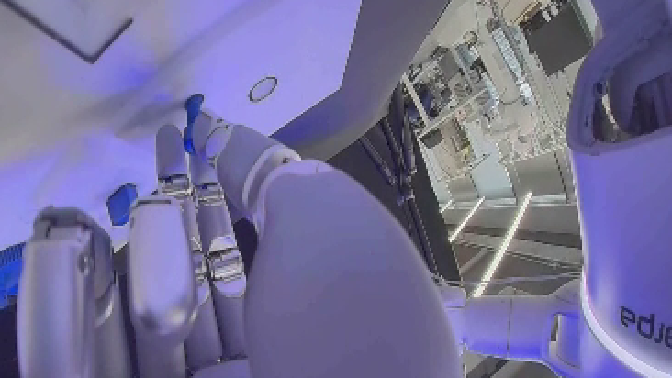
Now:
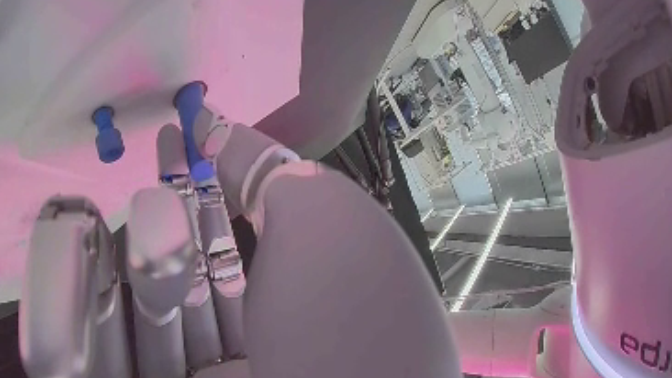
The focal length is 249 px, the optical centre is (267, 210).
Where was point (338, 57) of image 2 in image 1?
[375, 57]
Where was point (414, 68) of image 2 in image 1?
[433, 57]
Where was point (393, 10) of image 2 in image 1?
[425, 15]
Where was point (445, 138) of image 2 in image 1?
[465, 129]
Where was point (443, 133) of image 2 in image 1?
[463, 123]
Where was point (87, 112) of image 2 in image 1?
[176, 103]
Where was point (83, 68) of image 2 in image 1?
[183, 65]
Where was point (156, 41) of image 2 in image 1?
[244, 45]
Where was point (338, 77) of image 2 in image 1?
[373, 74]
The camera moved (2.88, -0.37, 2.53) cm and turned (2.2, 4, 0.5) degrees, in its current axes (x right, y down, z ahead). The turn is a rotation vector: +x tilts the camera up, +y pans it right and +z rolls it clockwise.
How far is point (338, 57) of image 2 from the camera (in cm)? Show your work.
Match in image 1: (375, 57)
Lens distortion: too large to triangulate
Depth by eye ≈ 21.9 cm
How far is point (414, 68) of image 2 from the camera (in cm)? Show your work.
Match in image 1: (433, 57)
Lens distortion: too large to triangulate
Depth by eye ≈ 281.0 cm
